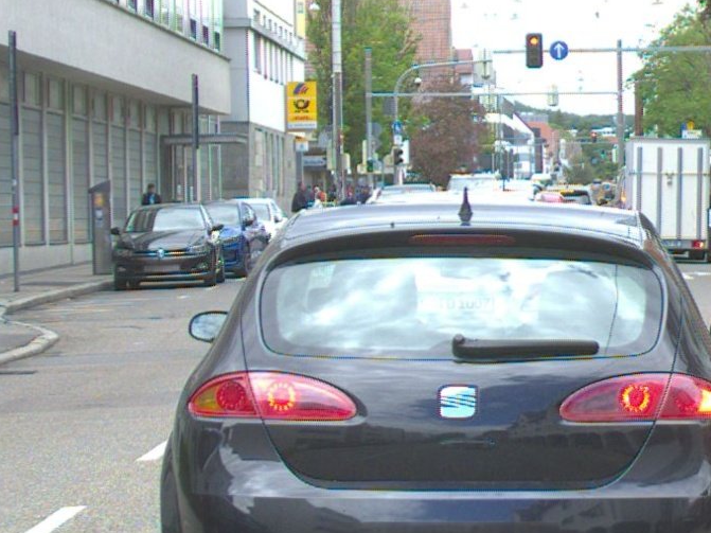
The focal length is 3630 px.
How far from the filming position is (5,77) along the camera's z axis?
2522 inches

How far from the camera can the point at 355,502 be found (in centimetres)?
977

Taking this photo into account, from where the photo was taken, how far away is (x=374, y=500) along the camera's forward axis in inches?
383

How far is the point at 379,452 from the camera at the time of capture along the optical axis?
9772mm

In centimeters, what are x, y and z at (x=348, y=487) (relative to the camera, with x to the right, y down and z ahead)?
(-2, 58, 964)

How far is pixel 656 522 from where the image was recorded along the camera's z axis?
9.60m

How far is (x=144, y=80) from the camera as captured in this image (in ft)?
259

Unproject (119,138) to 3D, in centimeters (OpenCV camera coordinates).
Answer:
(-516, -280, 8018)

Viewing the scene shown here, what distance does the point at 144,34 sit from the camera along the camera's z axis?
250 feet

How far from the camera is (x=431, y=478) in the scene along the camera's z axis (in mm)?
9703

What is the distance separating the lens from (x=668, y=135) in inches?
2840

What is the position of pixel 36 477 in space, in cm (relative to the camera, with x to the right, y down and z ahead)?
(-177, 117, 2044)
